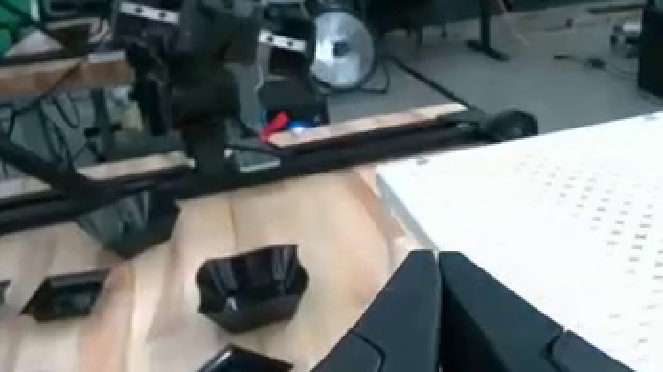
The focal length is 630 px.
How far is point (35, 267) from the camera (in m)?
0.63
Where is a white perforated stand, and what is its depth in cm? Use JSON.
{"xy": [654, 223], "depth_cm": 30.5}
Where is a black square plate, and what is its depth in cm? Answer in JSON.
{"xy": [68, 294], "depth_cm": 56.2}
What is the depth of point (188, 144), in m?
0.75
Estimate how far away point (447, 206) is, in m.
0.34
